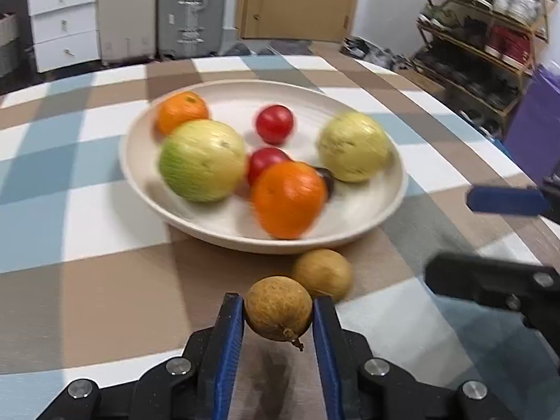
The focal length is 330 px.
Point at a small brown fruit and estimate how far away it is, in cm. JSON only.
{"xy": [279, 307], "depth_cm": 11.1}
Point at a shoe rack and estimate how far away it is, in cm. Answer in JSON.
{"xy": [527, 31], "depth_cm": 92.8}
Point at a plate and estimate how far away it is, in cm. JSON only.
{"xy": [356, 208], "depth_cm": 21.2}
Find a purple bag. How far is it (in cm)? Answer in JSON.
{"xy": [542, 136], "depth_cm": 102.3}
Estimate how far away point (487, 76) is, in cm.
133.6
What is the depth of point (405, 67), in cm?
188.2
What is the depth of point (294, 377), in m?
0.133
